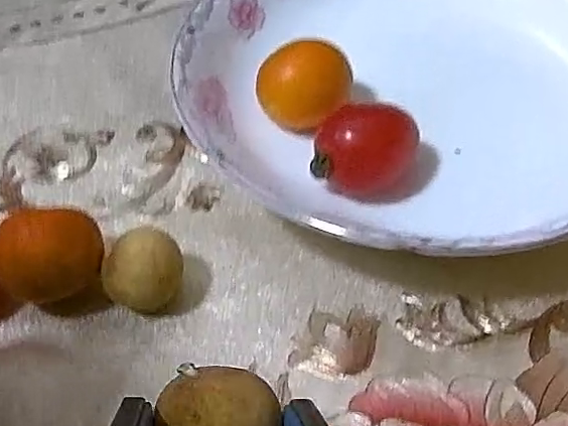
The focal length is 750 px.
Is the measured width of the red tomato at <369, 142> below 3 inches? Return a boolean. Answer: True
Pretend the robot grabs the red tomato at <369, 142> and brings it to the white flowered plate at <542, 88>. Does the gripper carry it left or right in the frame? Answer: Right.
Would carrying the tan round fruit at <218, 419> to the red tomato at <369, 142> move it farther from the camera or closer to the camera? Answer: Farther.
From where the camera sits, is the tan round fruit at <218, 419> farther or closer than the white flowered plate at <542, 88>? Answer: Closer.
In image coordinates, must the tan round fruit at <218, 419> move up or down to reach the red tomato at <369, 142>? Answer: Up.
